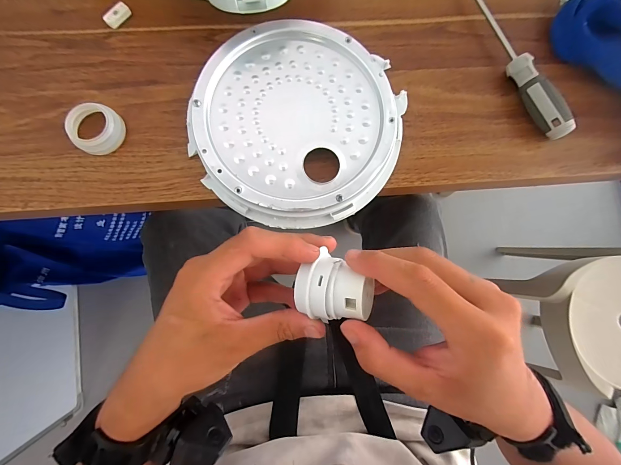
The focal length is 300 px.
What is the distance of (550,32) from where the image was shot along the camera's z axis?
326 millimetres

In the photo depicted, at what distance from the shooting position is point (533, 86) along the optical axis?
29.4 cm

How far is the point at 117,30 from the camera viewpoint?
0.978ft

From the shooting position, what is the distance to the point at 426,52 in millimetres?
313

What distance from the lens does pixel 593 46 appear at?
30.1cm

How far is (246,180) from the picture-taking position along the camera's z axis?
0.269m

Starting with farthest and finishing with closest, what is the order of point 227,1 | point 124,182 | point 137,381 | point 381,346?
point 124,182 → point 227,1 → point 137,381 → point 381,346

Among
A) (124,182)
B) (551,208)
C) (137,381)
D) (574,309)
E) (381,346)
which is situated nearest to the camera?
(381,346)

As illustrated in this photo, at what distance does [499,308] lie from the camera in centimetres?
15.6

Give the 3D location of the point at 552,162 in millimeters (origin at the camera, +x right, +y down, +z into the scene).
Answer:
(245, -71, 307)

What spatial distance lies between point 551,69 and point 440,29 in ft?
0.408

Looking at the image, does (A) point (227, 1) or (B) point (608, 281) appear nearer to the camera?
(A) point (227, 1)

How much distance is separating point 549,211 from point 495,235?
0.178 meters

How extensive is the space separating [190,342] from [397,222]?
0.407 m

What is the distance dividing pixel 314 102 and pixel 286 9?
0.357ft

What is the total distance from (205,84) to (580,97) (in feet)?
1.259

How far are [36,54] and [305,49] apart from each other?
25.9 centimetres

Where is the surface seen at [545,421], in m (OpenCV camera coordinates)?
(0.153, 0.123, 0.197)

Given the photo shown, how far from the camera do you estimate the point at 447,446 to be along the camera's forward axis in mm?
223

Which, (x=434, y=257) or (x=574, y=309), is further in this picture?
(x=574, y=309)

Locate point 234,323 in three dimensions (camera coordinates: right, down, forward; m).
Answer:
(-0.046, 0.055, 0.182)

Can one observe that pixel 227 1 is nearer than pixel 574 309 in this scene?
Yes

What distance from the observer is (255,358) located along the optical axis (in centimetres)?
40.7
